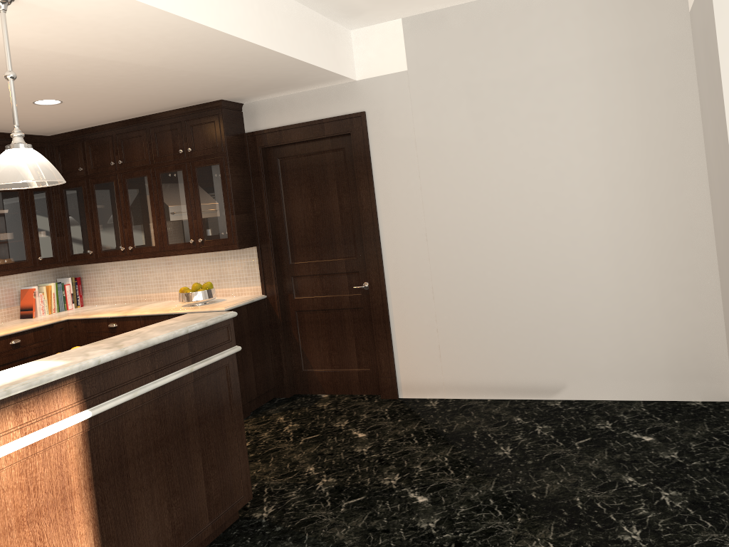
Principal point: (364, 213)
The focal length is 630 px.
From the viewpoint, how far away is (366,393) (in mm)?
5277

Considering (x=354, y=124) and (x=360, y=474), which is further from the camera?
(x=354, y=124)

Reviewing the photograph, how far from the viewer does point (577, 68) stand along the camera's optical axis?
14.5 ft

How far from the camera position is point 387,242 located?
5053 mm

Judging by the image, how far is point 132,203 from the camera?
5.66 metres

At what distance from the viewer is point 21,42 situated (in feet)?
10.4

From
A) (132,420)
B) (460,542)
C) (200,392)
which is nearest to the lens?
(132,420)

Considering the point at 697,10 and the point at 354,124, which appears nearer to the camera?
the point at 697,10

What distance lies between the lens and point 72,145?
589 centimetres

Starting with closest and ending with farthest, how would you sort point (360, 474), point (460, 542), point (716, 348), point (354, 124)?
point (460, 542) → point (360, 474) → point (716, 348) → point (354, 124)

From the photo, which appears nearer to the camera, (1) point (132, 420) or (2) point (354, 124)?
(1) point (132, 420)

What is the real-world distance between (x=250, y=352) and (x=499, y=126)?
2.71 metres

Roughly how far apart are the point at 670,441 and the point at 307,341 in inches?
115

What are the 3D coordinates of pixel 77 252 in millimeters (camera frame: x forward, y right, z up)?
(5941, -2708, -363)

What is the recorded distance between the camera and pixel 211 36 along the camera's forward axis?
11.4 ft

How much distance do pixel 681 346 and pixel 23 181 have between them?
4.06 m

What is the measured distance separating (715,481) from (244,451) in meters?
2.39

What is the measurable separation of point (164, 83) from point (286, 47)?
3.26 ft

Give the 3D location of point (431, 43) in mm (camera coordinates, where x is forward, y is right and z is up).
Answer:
(4827, 517, 1307)

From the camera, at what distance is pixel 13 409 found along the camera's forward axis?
2.15m

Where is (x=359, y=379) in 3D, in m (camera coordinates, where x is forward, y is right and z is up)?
(5.30, -0.04, -1.39)

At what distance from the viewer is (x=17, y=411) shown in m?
2.16

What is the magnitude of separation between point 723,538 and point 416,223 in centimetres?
286
